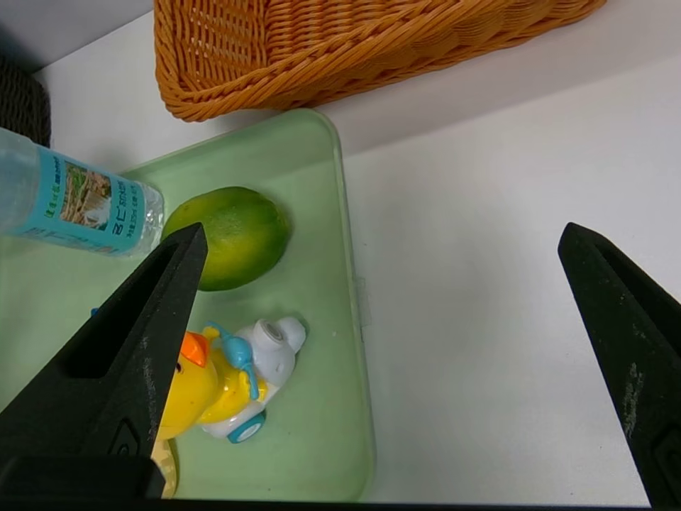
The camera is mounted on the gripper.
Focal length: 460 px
Prompt: is the tray located at (x=323, y=397) nearer to camera compared to the point at (x=621, y=329)
Answer in JSON.
Response: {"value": false}

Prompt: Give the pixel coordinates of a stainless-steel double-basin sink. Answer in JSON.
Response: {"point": null}

